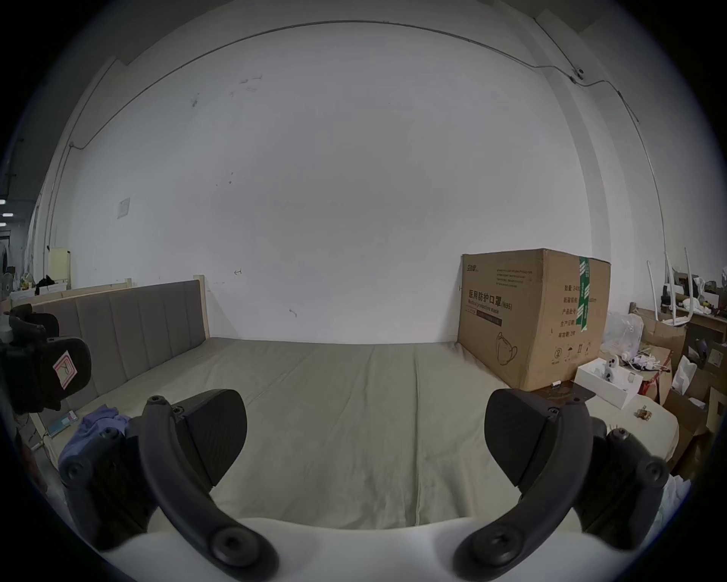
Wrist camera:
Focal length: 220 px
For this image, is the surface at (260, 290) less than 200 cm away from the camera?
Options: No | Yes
Yes
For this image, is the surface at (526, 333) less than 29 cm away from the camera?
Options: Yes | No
No
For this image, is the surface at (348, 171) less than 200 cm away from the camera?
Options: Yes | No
Yes
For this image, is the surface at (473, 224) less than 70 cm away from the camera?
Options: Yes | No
No
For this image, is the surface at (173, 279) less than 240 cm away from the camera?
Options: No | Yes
Yes
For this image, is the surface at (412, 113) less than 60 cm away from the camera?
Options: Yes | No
No
